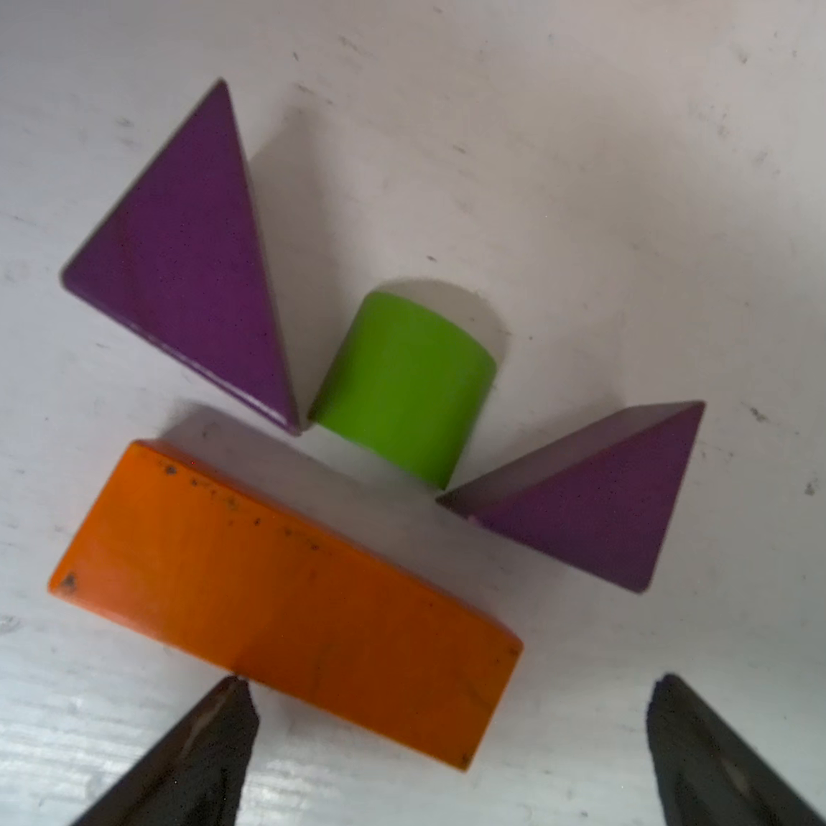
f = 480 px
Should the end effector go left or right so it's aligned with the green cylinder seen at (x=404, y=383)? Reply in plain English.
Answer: To line up with the green cylinder seen at (x=404, y=383), the gripper must shift left.
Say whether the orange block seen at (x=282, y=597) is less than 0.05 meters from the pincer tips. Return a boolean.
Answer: true
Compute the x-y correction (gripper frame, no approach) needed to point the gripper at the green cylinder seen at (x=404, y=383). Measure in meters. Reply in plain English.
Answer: The alignment correction needed for the green cylinder seen at (x=404, y=383) in the gripper frame is 0.010 meters left and 0.051 meters up.
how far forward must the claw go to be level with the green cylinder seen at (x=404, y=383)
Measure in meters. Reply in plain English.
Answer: Along where the gripper points, the separation between its tips and the green cylinder seen at (x=404, y=383) is 0.030 meters.
